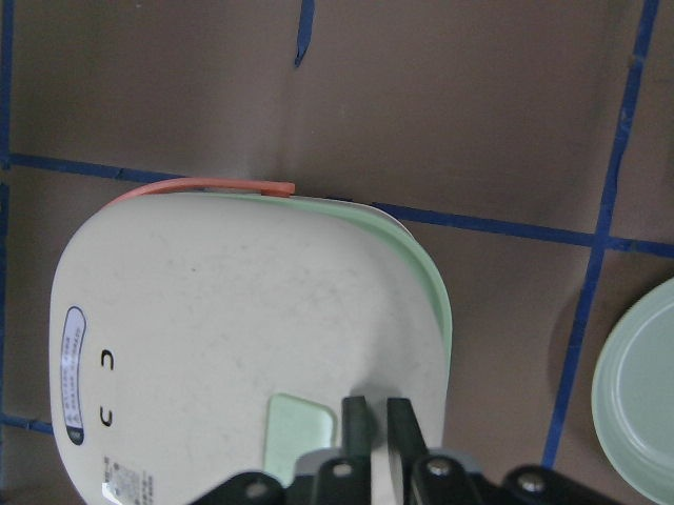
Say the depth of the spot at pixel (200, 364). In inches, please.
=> Approximately 8.0 in.
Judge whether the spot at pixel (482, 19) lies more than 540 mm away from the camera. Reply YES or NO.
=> NO.
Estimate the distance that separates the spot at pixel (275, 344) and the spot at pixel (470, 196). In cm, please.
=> Approximately 23.3 cm.
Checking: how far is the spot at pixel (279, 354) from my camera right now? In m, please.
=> Approximately 0.191 m.
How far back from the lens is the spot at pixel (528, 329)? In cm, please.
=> Approximately 38.3 cm.
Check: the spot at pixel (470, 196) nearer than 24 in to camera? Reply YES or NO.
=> YES.
